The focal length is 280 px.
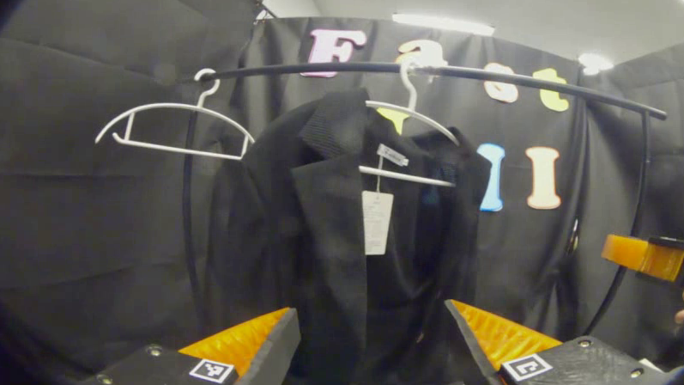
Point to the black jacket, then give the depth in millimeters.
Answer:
(342,246), 259 millimeters

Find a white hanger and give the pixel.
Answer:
[411,109]

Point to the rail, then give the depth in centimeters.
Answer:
(436,70), 33.6 centimeters

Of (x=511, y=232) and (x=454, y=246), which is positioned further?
(x=511, y=232)

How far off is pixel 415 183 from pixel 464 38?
1.134 meters

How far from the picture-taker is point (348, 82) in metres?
1.102

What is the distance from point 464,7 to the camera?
6.917 feet

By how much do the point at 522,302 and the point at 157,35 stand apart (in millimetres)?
1948

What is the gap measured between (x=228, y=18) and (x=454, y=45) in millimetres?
1135

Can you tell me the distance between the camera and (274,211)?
26.4 centimetres

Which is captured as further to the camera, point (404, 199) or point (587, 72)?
point (587, 72)

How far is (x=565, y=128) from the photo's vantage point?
890 mm

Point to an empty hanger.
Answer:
(173, 128)

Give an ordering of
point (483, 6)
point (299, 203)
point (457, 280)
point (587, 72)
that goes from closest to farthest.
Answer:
point (299, 203) → point (457, 280) → point (587, 72) → point (483, 6)

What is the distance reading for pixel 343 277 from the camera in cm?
25.7

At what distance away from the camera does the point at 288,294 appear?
27.6 cm

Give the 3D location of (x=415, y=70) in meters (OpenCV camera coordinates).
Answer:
(0.104, -0.198, 0.345)

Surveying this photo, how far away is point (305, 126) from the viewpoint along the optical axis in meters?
0.264

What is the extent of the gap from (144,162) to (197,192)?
0.939ft

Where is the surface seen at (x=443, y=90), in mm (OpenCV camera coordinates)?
(421, -482, 1018)

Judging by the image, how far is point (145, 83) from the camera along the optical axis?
2.391 ft
